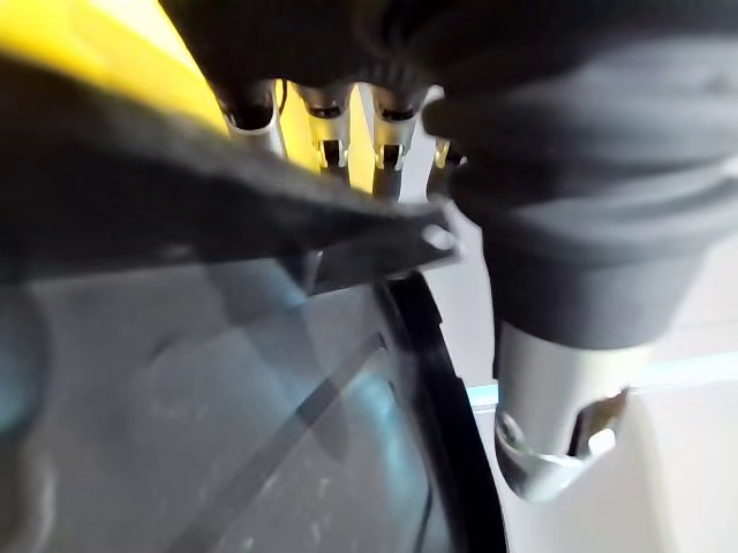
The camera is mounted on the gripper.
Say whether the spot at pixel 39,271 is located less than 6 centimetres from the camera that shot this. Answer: No
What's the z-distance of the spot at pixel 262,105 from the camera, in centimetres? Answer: 9.2
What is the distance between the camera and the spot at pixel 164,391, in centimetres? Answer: 8.6
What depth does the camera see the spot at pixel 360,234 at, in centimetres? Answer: 11.4
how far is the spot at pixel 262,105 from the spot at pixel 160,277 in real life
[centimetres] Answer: 5.9
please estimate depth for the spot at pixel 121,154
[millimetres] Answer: 94
